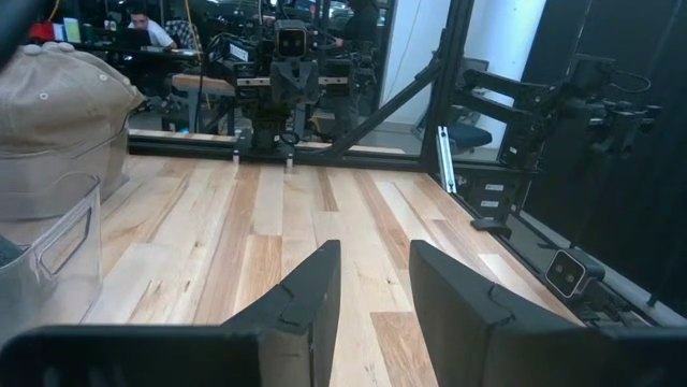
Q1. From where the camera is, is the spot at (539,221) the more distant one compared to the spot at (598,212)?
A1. Yes.

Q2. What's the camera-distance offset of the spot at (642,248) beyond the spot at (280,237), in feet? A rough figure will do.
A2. 5 ft.

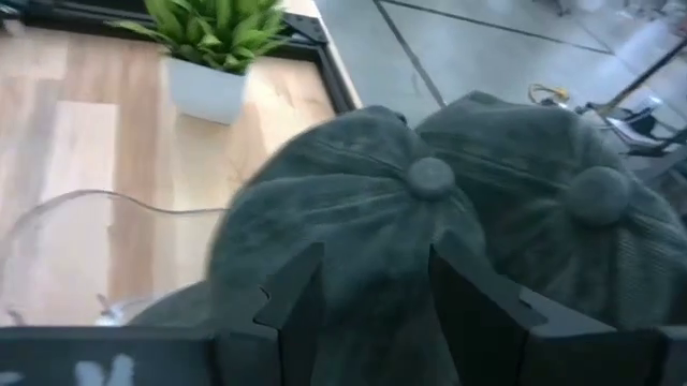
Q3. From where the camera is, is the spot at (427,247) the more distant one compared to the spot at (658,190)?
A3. No.

